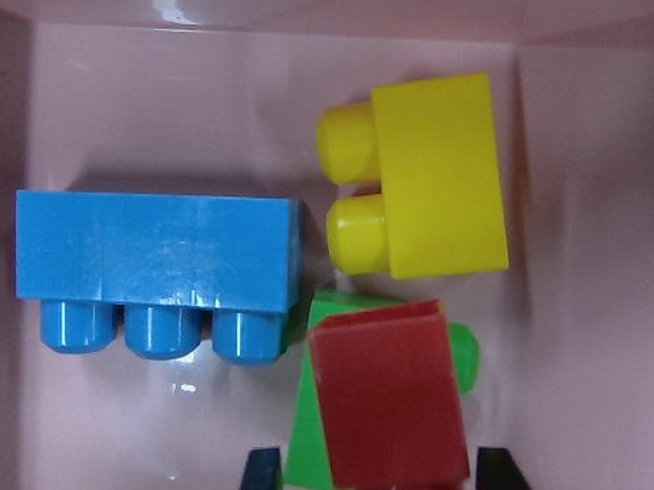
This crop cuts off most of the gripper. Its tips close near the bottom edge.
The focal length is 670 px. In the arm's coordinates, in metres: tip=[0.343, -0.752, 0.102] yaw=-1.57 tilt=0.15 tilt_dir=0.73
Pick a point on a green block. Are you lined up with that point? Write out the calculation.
Green block: pixel (308, 460)
Going straight down, the gripper lands at: (378, 486)
Offset right in the image ≈ -0.026 m
Offset up in the image ≈ -0.013 m (measured in the arm's xy plane; from this camera angle, the point appears above the landing spot)
Image right, in the arm's axes = (cos(yaw), sin(yaw)) = (cos(-1.57), sin(-1.57)) = (0.001, -1.000)
Image up, in the arm's axes = (-sin(yaw), cos(yaw)) = (1.000, 0.001)
Move = offset right × image right + offset up × image up = -0.026 × (0.001, -1.000) + (-0.013) × (1.000, 0.001) = (-0.013, 0.026) m
Target = tip + move = (0.343, -0.752) + (-0.013, 0.026) = (0.330, -0.726) m
Distance to move = √((-0.013)² + 0.026²) = 0.029 m
Lined up (within 0.02 m)? 0.029 ≥ 0.02, so no
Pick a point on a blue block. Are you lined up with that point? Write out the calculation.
Blue block: pixel (168, 259)
Going straight down, the gripper lands at: (378, 486)
Offset right in the image ≈ -0.071 m
Offset up in the image ≈ 0.055 m
Image right, in the arm's axes = (cos(yaw), sin(yaw)) = (cos(-1.57), sin(-1.57)) = (0.001, -1.000)
Image up, in the arm's axes = (-sin(yaw), cos(yaw)) = (1.000, 0.001)
Move = offset right × image right + offset up × image up = -0.071 × (0.001, -1.000) + 0.055 × (1.000, 0.001) = (0.055, 0.071) m
Target = tip + move = (0.343, -0.752) + (0.055, 0.071) = (0.398, -0.681) m
Distance to move = √(0.055² + 0.071²) = 0.090 m
Lined up (within 0.02 m)? 0.090 ≥ 0.02, so no
